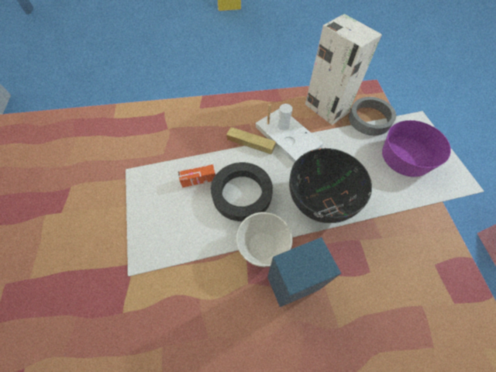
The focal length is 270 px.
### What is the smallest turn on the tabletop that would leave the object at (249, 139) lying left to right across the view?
23°

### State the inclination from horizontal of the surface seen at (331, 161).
74°

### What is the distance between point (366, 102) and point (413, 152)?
15.1 cm

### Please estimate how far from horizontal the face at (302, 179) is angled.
51°

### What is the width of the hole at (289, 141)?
2.5 cm

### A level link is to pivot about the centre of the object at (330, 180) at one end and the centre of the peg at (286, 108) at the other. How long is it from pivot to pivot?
18.3 cm

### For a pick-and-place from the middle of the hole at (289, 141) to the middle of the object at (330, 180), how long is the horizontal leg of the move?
14.1 cm

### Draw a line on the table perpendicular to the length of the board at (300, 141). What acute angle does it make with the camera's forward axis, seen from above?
52°

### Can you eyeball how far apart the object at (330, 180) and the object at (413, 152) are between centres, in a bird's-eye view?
21.7 cm

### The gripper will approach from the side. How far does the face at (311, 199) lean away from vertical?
90°

